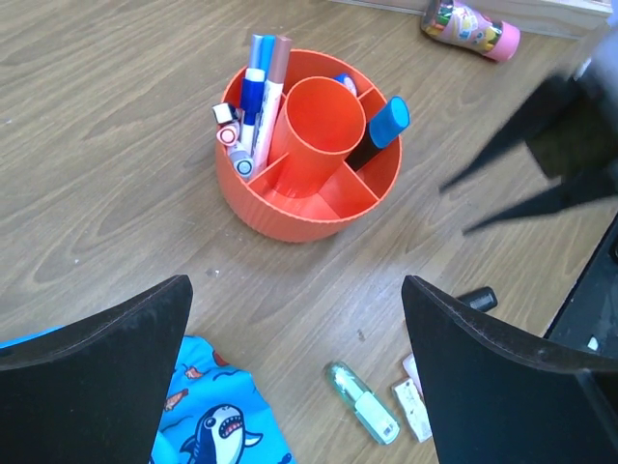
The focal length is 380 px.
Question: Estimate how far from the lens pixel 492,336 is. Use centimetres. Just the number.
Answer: 8.6

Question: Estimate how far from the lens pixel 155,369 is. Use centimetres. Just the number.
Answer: 11.7

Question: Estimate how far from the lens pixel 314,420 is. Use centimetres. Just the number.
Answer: 33.4

